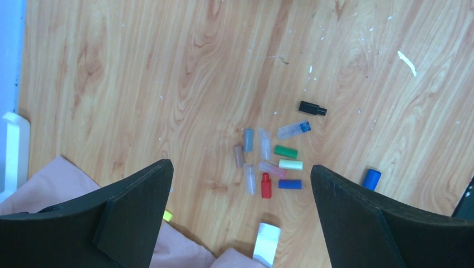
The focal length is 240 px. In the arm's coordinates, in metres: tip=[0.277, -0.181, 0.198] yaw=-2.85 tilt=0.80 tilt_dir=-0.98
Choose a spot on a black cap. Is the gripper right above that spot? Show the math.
Black cap: at (310, 108)
Where the gripper would land: (281, 136)
Error right in the picture ≈ 0.035 m
Error up in the picture ≈ 0.036 m
Picture right, in the arm's axes = (cos(yaw), sin(yaw)) = (cos(-2.85), sin(-2.85)) = (-0.958, -0.287)
Picture up, in the arm's axes = (-sin(yaw), cos(yaw)) = (0.287, -0.958)
Move = error right × picture right + error up × picture up = 0.035 × (-0.958, -0.287) + 0.036 × (0.287, -0.958) = (-0.023, -0.045) m
Goal = tip + move = (0.277, -0.181) + (-0.023, -0.045) = (0.254, -0.226) m
Distance to move = √((-0.023)² + (-0.045)²) = 0.051 m
Lined up (within 0.02 m)? 0.051 ≥ 0.02, so no
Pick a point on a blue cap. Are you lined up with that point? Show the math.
Blue cap: at (372, 177)
Where the gripper would land: (281, 136)
Error right in the picture ≈ 0.111 m
Error up in the picture ≈ -0.045 m
Picture right, in the arm's axes = (cos(yaw), sin(yaw)) = (cos(-2.85), sin(-2.85)) = (-0.958, -0.287)
Picture up, in the arm's axes = (-sin(yaw), cos(yaw)) = (0.287, -0.958)
Move = error right × picture right + error up × picture up = 0.111 × (-0.958, -0.287) + (-0.045) × (0.287, -0.958) = (-0.119, 0.011) m
Goal = tip + move = (0.277, -0.181) + (-0.119, 0.011) = (0.158, -0.170) m
Distance to move = √((-0.119)² + 0.011²) = 0.120 m
Lined up (within 0.02 m)? 0.120 ≥ 0.02, so no
